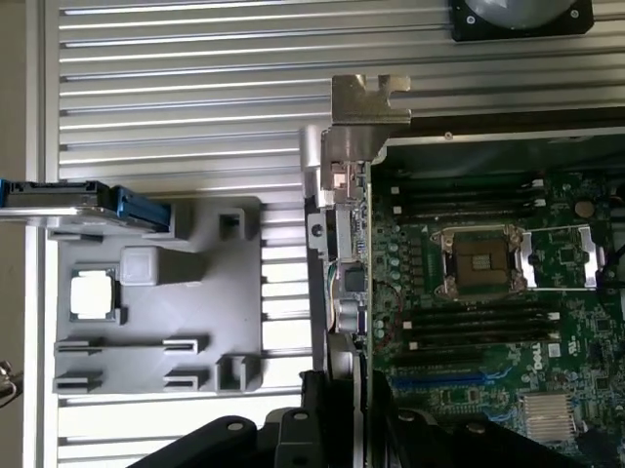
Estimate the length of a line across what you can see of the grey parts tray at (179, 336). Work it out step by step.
True span ~ 21.9 cm
Opposite edges: (59, 295), (260, 295)
Span in the image = 260 - 59 = 201 px
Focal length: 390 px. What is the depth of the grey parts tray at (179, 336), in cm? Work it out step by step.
Depth = focal length * true span / span in the image = 390 * 21.9 / 201 = 42.5 cm
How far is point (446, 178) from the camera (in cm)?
40.5
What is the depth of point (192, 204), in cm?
42.2
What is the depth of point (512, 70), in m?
0.44
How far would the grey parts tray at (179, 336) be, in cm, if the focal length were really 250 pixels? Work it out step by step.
Depth = focal length * true span / span in the image = 250 * 21.9 / 201 = 27.2 cm
